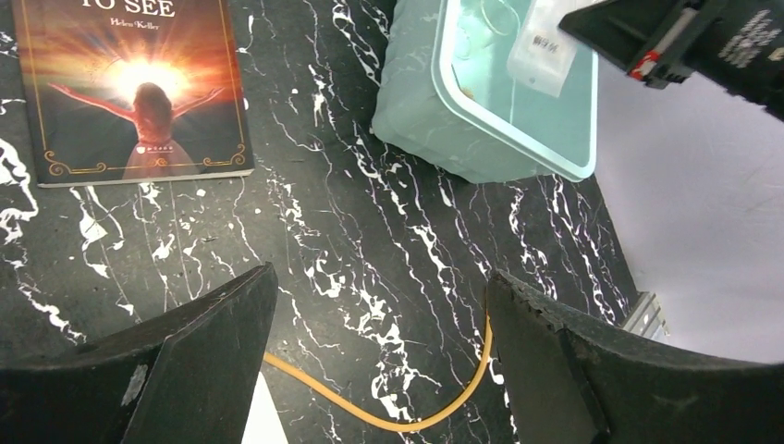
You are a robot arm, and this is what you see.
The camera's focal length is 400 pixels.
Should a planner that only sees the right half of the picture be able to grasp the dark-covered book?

no

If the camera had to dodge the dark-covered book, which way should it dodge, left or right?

right

